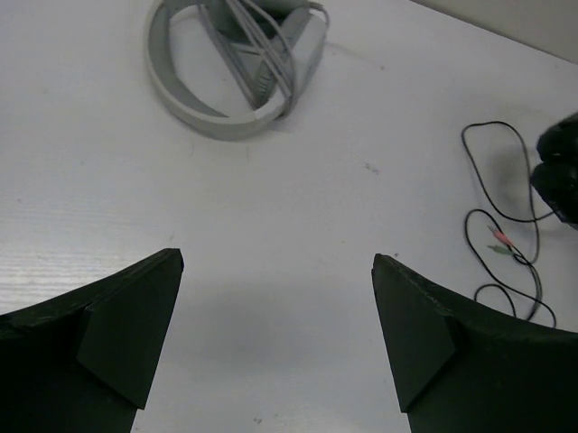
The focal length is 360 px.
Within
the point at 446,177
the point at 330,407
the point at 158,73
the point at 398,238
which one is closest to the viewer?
the point at 158,73

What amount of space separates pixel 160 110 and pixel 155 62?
0.169 feet

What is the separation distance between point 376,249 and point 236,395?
0.798ft

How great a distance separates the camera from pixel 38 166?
0.338 metres

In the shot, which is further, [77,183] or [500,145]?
[500,145]

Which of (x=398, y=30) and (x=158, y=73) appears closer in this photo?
(x=158, y=73)

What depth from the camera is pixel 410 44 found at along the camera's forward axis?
1.856 ft

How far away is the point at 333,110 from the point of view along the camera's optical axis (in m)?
0.483

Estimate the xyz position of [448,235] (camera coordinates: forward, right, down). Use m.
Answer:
(0.517, 0.233, 0.024)

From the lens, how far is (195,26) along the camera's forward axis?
1.407 feet

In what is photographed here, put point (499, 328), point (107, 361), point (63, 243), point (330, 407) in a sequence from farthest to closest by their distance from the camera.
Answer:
1. point (330, 407)
2. point (63, 243)
3. point (107, 361)
4. point (499, 328)

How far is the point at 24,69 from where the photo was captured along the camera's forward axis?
1.147ft

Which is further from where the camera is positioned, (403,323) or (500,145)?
(500,145)

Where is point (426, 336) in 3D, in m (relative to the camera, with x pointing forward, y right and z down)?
(0.092, 0.036, 0.031)

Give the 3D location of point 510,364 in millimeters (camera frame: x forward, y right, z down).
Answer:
(60, 38, 25)

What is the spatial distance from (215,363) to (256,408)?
6.6 cm

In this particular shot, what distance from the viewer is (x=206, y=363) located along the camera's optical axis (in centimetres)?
36.1

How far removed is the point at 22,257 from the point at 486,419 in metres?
0.377

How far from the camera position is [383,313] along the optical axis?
5.21 inches

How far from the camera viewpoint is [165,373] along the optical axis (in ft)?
1.128

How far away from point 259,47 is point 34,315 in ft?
1.160

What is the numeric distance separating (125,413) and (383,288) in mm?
95

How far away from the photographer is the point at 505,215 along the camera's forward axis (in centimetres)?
57.3
